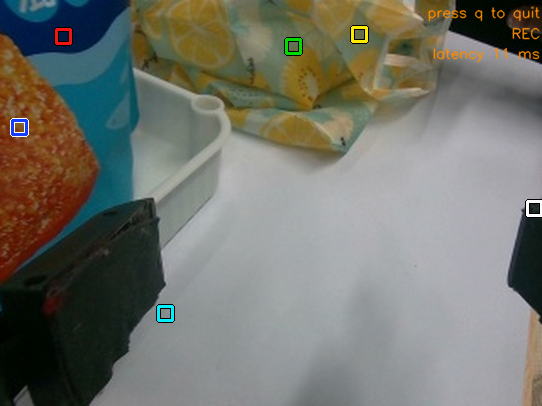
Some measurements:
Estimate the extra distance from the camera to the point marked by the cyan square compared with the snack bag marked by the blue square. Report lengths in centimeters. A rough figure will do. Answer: Roughly 4 cm
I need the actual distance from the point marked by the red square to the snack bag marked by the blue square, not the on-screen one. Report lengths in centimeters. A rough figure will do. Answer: Roughly 3 cm
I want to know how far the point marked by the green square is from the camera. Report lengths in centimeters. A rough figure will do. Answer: Roughly 22 cm
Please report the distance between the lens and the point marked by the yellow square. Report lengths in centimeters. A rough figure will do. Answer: Roughly 21 cm
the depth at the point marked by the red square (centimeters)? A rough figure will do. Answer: Roughly 11 cm
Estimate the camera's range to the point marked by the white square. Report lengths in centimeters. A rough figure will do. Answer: Roughly 8 cm
